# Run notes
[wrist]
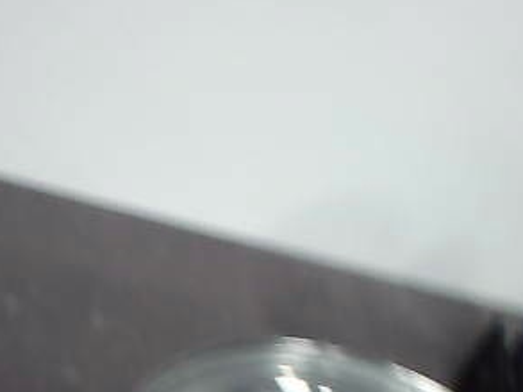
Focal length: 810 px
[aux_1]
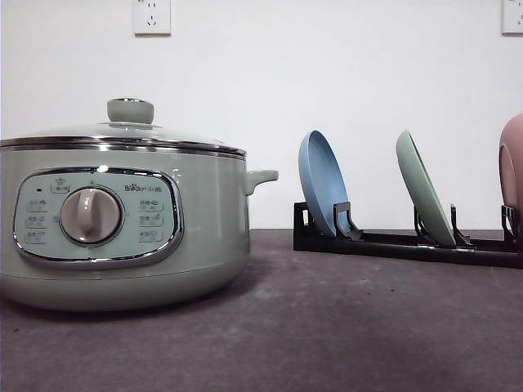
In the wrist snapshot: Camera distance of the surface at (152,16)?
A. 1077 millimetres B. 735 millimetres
B.
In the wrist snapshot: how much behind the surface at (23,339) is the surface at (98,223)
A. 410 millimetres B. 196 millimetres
B.
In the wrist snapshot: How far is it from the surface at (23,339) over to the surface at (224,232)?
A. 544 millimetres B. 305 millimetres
B.
